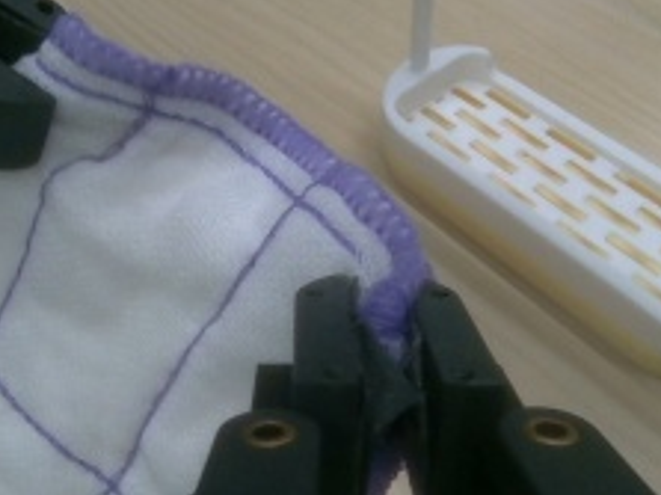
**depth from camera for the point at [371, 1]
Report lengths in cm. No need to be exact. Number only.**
34

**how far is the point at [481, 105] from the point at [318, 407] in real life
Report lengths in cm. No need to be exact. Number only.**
22

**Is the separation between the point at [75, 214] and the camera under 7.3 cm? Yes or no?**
no

